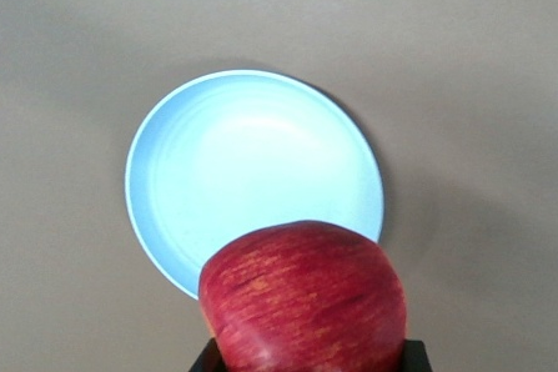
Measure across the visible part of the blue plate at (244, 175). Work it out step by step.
Actual size: about 19.3 cm
Edge pixels: (128, 209), (361, 134)
Size in the image = sqrt((361 - 128)^2 + (209 - 134)^2) = 245 px
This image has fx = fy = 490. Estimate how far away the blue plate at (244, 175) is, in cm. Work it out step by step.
Distance = focal length * actual size / size in the image = 490 * 19.3 / 245 = 38.6 cm
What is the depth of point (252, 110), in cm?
36.2
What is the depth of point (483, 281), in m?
0.403
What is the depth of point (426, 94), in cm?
35.8
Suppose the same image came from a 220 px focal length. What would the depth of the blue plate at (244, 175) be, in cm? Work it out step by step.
Distance = focal length * actual size / size in the image = 220 * 19.3 / 245 = 17.3 cm
